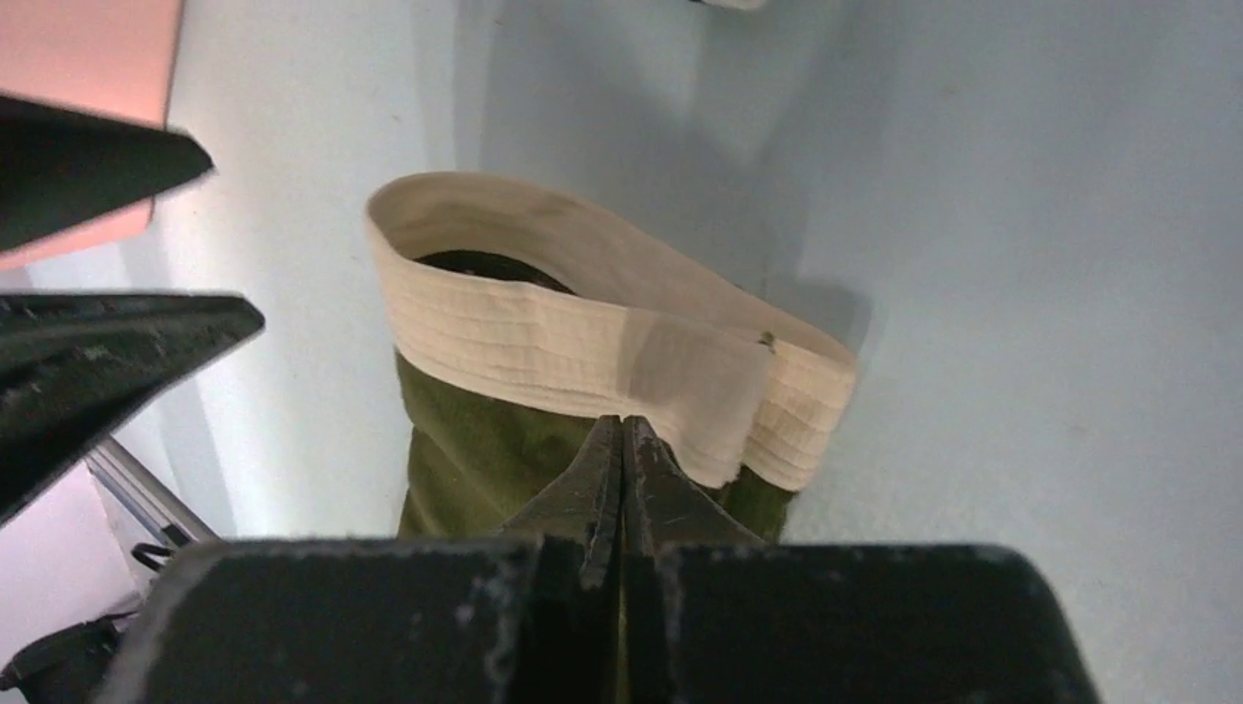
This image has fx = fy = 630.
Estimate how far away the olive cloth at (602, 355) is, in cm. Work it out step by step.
Real span ≈ 11.2 cm
Endpoints: (399, 354), (852, 358)
Span in pixels = √((852 − 399)² + (358 − 354)²) = 453 px
Distance = focal length × real span / span in pixels = 630 × 11.2 / 453 = 15.6 cm
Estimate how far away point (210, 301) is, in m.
0.143
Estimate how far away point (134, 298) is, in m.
0.134
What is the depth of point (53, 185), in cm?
16.0
